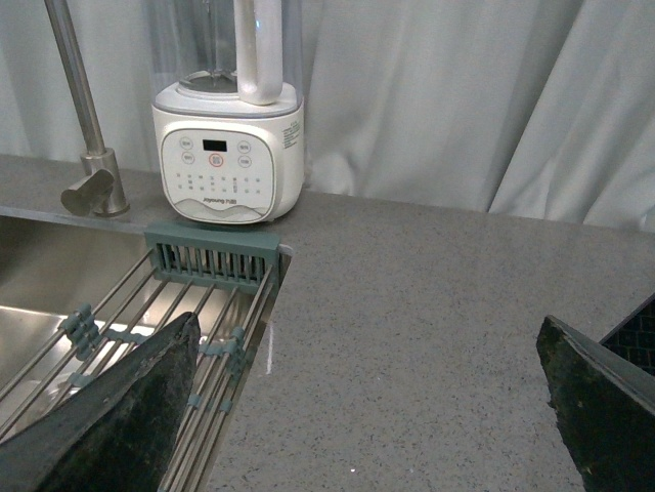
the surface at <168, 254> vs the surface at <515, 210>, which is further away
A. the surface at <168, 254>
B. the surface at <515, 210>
B
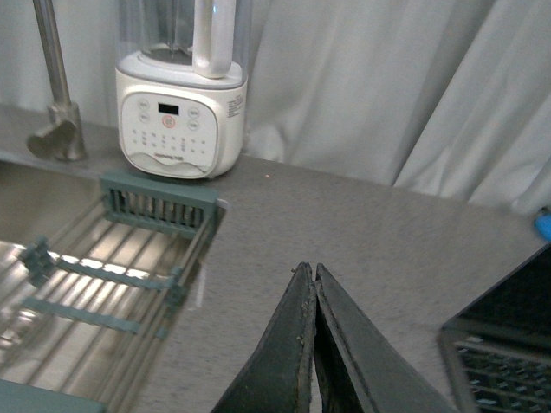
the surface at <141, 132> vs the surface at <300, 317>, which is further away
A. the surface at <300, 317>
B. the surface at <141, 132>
B
